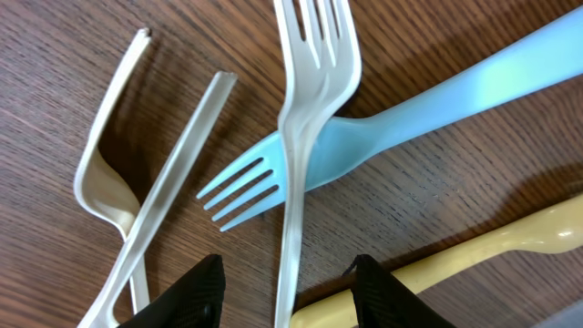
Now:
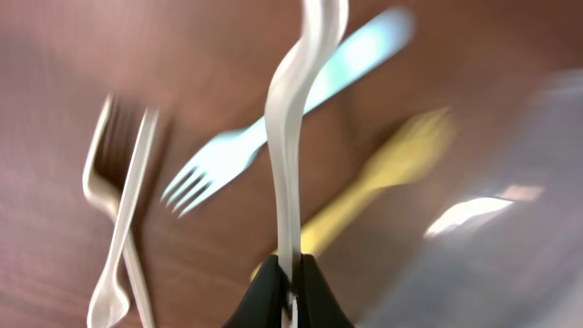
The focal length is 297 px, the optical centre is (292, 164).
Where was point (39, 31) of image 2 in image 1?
out of view
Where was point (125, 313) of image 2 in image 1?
out of view
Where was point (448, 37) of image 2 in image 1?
out of view
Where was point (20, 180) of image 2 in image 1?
out of view
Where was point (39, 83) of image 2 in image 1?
out of view
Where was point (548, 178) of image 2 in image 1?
out of view
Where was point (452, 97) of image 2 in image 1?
out of view
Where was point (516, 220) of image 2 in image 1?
out of view
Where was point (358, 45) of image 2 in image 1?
out of view
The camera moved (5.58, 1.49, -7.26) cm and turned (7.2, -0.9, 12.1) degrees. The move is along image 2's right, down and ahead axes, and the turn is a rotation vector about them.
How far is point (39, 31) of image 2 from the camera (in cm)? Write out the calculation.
In image 1: out of view, so can't triangulate
Depth ≈ 14.7 cm
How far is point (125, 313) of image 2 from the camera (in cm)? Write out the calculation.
In image 1: out of view, so can't triangulate
Depth ≈ 19.7 cm
